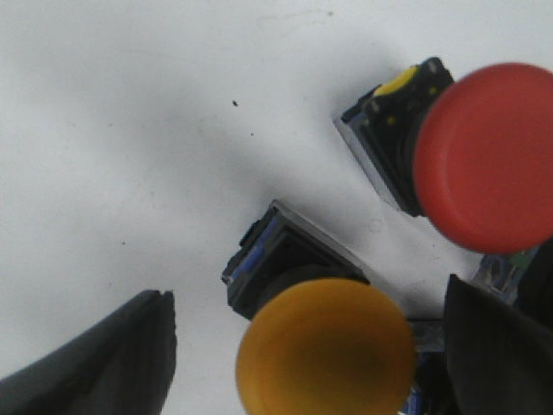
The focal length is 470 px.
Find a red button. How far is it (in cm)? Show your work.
Location: (505, 153)
Edge pixels: (473, 249), (534, 66)
Apparent span = √((534 − 473)² + (249 − 66)²) = 193 px
True span ≈ 3.8 cm
Distance = focal length × true span / apparent span = 470 × 3.8 / 193 = 9.3 cm
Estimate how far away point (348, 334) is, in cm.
9.6
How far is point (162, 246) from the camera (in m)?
0.161
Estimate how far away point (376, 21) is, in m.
0.157
